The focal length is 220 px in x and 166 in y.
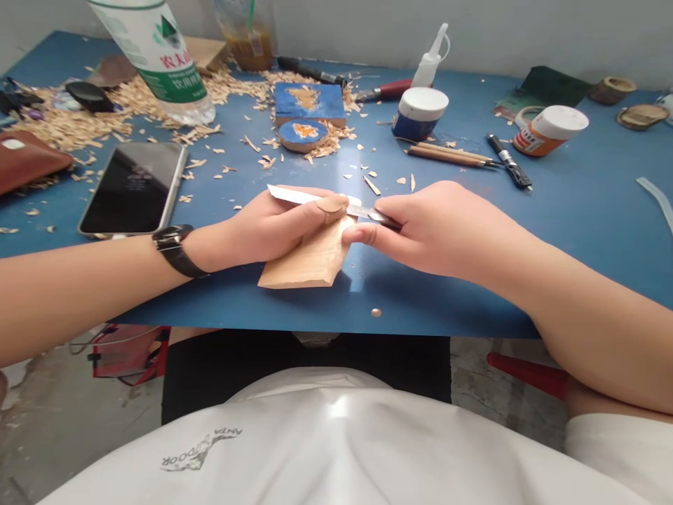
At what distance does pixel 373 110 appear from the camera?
35.2cm

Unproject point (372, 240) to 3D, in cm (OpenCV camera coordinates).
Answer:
(2.7, -1.2, 16.3)

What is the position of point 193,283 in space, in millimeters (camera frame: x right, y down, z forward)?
(-135, 40, 211)

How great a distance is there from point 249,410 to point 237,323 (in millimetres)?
120

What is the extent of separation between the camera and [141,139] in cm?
29.9

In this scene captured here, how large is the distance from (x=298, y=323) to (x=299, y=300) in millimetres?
29

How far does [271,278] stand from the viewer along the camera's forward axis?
0.19 m

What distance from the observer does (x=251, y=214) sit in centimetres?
17.1

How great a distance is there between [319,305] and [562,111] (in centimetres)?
46.6

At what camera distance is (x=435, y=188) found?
15.1 cm

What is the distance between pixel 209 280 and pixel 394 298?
183 millimetres

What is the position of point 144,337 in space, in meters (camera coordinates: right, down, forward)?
(-0.856, 0.501, 0.990)

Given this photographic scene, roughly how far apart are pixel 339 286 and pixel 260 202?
0.13m

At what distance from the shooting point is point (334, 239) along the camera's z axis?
0.515 feet

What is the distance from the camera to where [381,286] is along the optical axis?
22.6 centimetres

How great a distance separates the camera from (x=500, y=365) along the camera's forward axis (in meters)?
0.99

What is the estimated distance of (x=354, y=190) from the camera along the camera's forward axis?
0.28m
